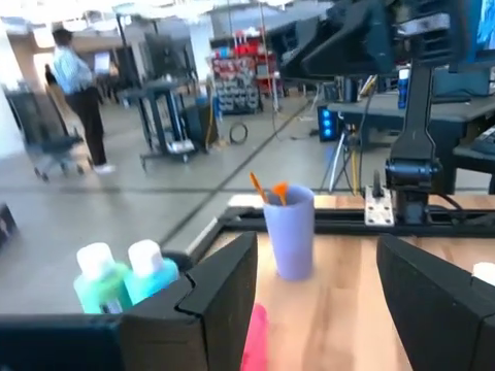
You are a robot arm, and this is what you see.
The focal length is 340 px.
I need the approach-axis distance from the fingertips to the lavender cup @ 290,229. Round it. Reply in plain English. In the pointing direction, the distance still to close between the jaws and the lavender cup @ 290,229 is 33 cm.
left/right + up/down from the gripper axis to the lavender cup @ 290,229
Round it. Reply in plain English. The in-plane displacement from the gripper axis to the lavender cup @ 290,229 amounts to 1 cm left and 16 cm down.
